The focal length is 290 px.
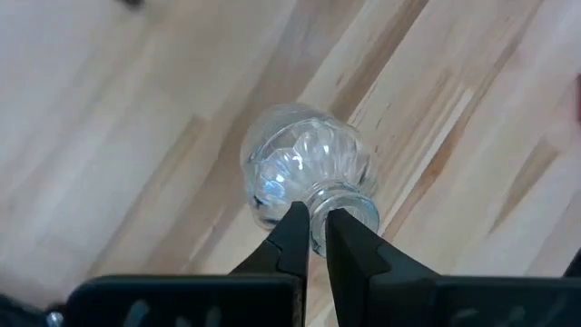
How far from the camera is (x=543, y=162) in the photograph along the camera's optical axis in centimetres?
30.0

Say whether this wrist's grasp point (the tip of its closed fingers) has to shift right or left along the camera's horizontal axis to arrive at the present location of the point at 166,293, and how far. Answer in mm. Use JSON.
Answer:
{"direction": "left", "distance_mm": 25}

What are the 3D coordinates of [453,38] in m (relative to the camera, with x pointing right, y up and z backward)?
(0.141, 0.112, -0.255)

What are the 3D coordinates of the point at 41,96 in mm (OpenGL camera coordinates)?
(-159, 44, -183)

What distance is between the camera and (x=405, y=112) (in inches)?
9.90

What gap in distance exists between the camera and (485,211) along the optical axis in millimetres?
288

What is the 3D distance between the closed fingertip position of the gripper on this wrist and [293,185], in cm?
1.6

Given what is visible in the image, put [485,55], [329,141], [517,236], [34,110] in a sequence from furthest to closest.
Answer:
[517,236], [485,55], [34,110], [329,141]

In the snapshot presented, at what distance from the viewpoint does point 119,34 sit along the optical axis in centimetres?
19.0

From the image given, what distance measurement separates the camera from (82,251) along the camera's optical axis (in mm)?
200

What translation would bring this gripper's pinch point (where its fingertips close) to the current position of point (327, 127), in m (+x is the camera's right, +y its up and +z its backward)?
(0.004, 0.035, -0.012)

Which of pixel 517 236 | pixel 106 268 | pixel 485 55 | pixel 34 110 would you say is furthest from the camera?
pixel 517 236

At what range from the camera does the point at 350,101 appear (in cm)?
23.7

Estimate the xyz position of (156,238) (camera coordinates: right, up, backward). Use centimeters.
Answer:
(-9.8, -5.2, -21.2)

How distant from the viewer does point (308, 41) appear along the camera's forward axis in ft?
0.729

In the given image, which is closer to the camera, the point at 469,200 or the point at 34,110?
the point at 34,110

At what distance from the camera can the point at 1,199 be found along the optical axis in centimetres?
18.5

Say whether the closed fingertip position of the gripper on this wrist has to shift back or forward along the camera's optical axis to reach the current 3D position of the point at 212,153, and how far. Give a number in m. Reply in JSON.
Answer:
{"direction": "forward", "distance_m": 0.105}

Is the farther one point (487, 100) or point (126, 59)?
point (487, 100)

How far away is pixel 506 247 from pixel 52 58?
1.376ft

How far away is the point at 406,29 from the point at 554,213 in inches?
10.20

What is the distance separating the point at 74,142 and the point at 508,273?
1.348ft

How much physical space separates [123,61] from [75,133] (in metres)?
0.056

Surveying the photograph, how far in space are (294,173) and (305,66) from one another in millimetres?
135

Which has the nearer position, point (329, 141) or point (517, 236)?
point (329, 141)

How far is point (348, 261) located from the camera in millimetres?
72

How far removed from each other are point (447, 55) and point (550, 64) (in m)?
0.123
